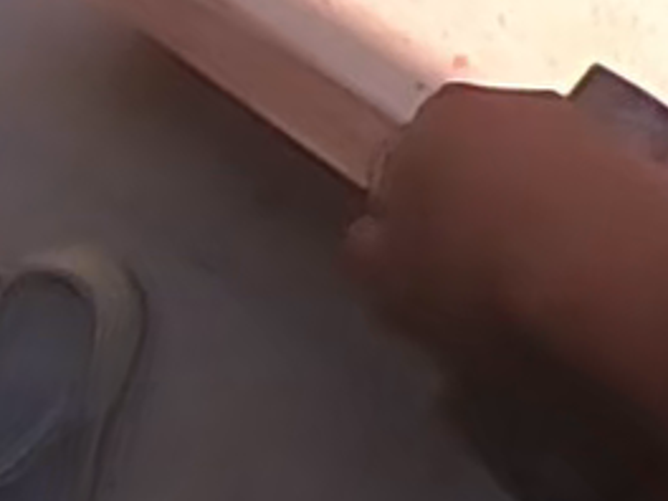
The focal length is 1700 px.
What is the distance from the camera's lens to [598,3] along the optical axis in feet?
3.900

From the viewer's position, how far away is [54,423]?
123.0 cm

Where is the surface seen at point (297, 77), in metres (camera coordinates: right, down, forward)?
(-0.017, -0.082, 0.807)

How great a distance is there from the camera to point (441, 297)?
1.620 feet

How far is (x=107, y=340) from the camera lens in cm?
123.9

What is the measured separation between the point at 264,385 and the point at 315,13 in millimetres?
273

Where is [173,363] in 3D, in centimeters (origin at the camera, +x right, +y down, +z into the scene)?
(-11.6, 8.2, 125.9)

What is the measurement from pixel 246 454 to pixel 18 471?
0.532 ft

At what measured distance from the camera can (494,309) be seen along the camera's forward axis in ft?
1.548

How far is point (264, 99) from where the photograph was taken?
2.628ft

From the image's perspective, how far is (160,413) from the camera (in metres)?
1.262

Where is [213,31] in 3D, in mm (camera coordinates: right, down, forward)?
(-56, -102, 797)

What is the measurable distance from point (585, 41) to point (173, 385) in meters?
0.390

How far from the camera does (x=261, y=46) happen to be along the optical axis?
0.804 meters

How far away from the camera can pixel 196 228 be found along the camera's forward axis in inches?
48.84

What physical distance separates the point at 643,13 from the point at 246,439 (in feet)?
1.382
